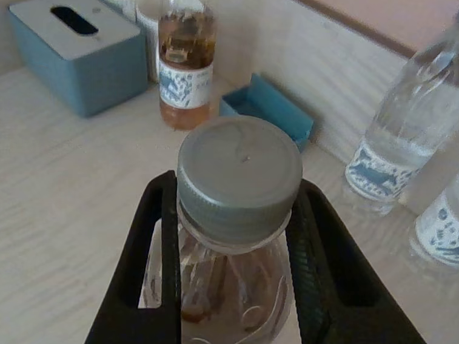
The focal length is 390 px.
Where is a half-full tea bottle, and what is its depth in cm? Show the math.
Pixel: (185, 64)
Edges: (158, 58), (213, 57)
Size in pixels = √((213 - 158)² + (58 - 57)²) = 55 px
Real size ≈ 6.3 cm
Distance from the camera = focal length × real size / size in pixels = 390 × 6.3 / 55 = 44.7 cm
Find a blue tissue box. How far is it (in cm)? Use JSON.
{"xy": [79, 48], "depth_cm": 45.1}
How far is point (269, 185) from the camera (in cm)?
10.6
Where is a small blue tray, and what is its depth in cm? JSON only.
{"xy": [267, 108], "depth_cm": 49.1}
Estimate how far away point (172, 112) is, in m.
0.480
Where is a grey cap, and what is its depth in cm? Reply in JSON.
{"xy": [239, 172], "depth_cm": 10.8}
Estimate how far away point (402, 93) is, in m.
0.322
